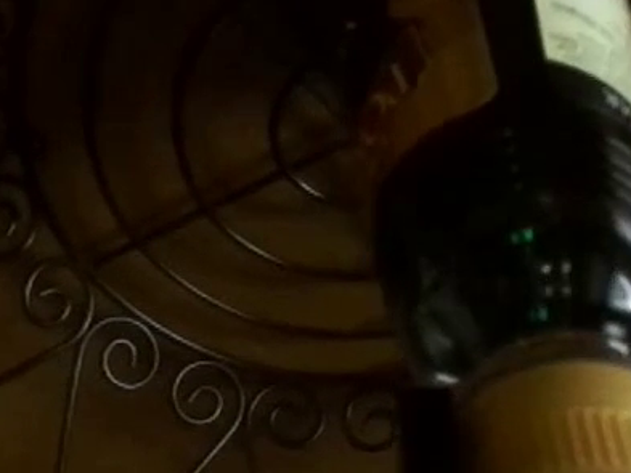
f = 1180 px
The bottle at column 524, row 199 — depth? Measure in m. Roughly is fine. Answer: 0.18
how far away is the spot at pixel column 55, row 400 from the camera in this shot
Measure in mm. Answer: 399
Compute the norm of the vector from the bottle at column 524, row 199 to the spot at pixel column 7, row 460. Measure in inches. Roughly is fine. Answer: 10
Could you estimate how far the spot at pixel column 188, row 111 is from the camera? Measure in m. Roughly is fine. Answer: 0.36
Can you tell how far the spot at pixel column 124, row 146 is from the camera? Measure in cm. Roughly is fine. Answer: 36
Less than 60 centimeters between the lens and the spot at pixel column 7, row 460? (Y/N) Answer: Y
